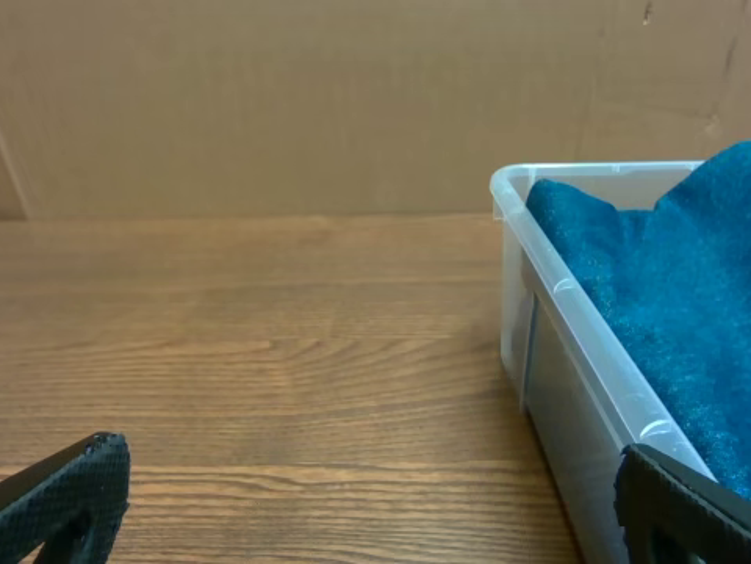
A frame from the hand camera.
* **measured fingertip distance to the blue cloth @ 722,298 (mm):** 220
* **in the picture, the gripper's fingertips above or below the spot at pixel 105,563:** above
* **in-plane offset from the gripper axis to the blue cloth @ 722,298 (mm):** 165 right, 39 down
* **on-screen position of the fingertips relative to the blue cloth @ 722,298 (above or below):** below
